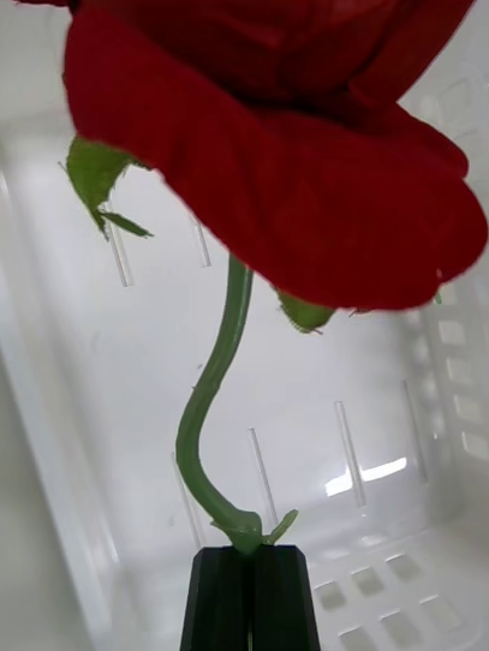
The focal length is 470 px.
Q: Check whether the distance from the camera to pixel (437, 340) is below 71 cm. Yes or no?
A: Yes.
Q: Give me the range from the camera to the point at (464, 420). Use cm. Leave out the unit.
A: 29.8
Q: Tell me if pixel (59, 322) is nearer to the camera than 20 cm. Yes or no?
A: No.
Q: What's farther from the viewpoint: pixel (359, 541) or pixel (53, 95)?
A: pixel (359, 541)
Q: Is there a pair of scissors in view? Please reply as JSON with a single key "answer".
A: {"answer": "no"}
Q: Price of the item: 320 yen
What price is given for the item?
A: The item's price is 320 yen.
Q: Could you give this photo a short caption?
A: Red rose above a white basket
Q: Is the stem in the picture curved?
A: Yes, the stem bends in a clear curve.
